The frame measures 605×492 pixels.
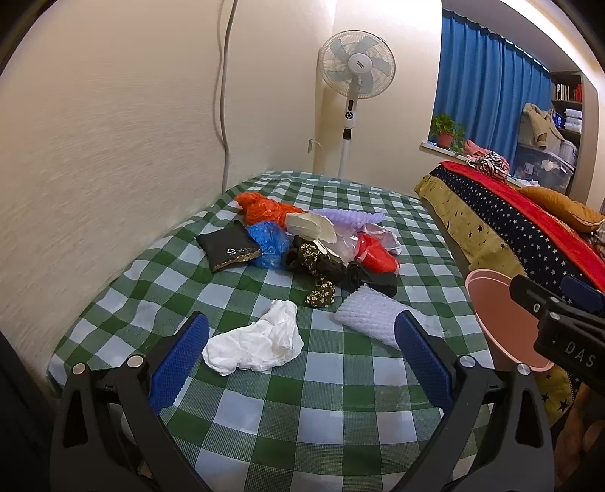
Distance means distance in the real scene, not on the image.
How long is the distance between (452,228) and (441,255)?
0.524 metres

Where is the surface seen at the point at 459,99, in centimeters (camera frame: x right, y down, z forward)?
(153.2, -144.9, 155.1)

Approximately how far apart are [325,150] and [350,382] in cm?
161.2

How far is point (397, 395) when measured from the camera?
159 millimetres

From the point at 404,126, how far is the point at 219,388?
1.716 m

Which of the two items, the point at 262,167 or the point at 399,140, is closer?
the point at 262,167

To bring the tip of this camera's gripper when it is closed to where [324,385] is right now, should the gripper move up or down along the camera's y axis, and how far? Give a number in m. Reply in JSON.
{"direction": "down", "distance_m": 0.079}

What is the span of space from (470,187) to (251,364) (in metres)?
0.898

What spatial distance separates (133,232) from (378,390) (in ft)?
1.087

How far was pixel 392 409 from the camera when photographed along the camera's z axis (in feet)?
0.483

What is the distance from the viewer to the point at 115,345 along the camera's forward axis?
14.4 centimetres

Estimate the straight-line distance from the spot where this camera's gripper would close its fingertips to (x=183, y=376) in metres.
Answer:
0.076

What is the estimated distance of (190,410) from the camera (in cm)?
12.6

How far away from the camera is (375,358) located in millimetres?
194

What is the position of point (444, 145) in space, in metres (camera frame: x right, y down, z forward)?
(1.179, -0.844, 1.549)

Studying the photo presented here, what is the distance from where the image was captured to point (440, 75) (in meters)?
1.502

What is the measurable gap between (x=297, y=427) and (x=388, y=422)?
0.236 feet

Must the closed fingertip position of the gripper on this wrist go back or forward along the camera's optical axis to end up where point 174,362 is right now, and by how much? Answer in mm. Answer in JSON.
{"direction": "back", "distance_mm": 59}

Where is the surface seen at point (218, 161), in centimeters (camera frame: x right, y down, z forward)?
(-16.9, -17.2, 42.4)

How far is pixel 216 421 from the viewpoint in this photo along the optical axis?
12.6 cm

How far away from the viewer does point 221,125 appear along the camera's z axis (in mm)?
380

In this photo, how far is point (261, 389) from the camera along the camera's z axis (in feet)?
0.518

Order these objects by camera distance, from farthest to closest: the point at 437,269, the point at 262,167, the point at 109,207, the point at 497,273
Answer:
the point at 262,167 > the point at 497,273 > the point at 437,269 > the point at 109,207

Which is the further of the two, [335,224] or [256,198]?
[256,198]

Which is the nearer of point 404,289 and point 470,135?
point 404,289

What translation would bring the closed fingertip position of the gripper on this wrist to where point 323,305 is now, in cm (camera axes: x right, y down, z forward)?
(2.3, 2.9, 12.0)

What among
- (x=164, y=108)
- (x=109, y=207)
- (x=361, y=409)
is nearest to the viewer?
(x=361, y=409)
